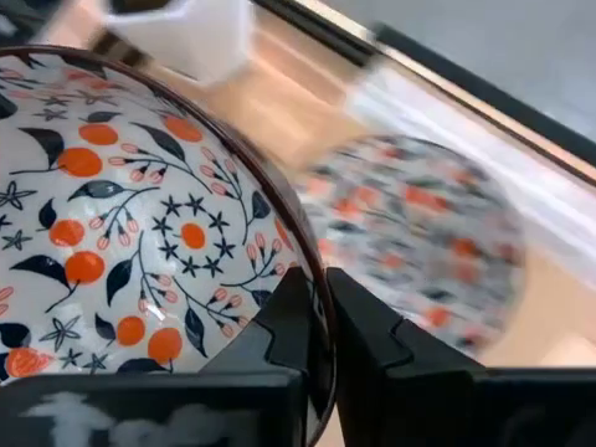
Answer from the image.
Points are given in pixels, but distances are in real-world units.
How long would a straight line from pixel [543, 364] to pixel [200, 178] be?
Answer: 35.4 cm
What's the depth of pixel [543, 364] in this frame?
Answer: 34.9 cm
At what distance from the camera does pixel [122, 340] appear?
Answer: 14.1 cm
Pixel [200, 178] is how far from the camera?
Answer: 12.8 cm
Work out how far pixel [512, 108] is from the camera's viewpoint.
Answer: 23.0 cm
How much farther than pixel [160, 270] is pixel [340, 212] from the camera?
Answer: 8.4 cm
